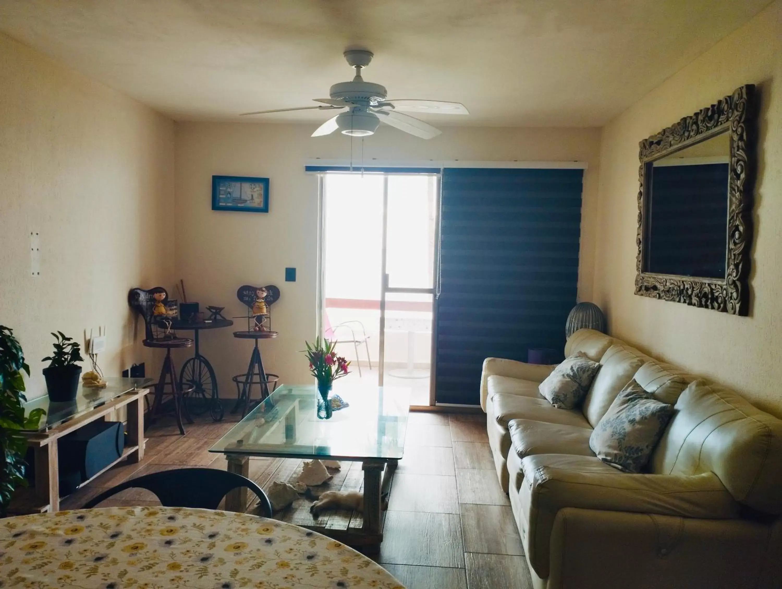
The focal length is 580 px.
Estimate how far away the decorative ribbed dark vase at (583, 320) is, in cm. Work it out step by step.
Opposite edges: (566, 321), (607, 322)
Actual size: about 31.7 cm
Apparent size = sqrt((607 - 566)^2 + (322 - 321)^2) = 41 px
Depth = focal length * actual size / apparent size = 580 * 31.7 / 41 = 448.4 cm
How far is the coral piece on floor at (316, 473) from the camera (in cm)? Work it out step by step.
Opposite edges: (297, 477), (331, 477)
Actual size: about 19.1 cm
Apparent size = 331 - 297 = 34 px
Depth = focal length * actual size / apparent size = 580 * 19.1 / 34 = 325.8 cm
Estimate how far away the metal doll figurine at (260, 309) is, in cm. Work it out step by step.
Opposite edges: (259, 287), (260, 331)
Actual size: about 37.1 cm
Apparent size = sqrt((260 - 259)^2 + (331 - 287)^2) = 44 px
Depth = focal length * actual size / apparent size = 580 * 37.1 / 44 = 489.0 cm
